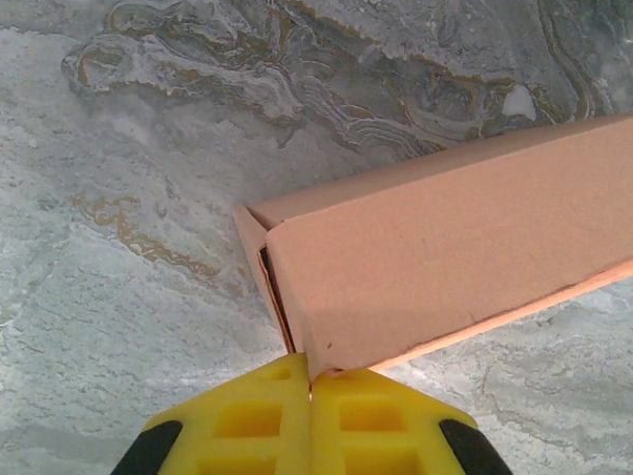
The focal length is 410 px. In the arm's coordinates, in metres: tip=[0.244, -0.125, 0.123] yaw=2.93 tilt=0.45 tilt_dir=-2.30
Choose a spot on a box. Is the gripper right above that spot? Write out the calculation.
Box: pixel (386, 265)
Spot straight below the gripper: (254, 283)
Offset right in the picture ≈ 0.015 m
Offset up in the picture ≈ 0.026 m
Picture right, in the arm's axes = (cos(yaw), sin(yaw)) = (cos(2.93), sin(2.93)) = (-0.978, 0.210)
Picture up, in the arm's axes = (-sin(yaw), cos(yaw)) = (-0.210, -0.978)
Move = offset right * picture right + offset up * picture up = 0.015 * (-0.978, 0.210) + 0.026 * (-0.210, -0.978) = (-0.020, -0.022) m
Target = tip + move = (0.244, -0.125) + (-0.020, -0.022) = (0.224, -0.147) m
Distance to move = sqrt((-0.020)^2 + (-0.022)^2) = 0.030 m
Lined up (within 0.02 m)? 0.030 >= 0.02, so no
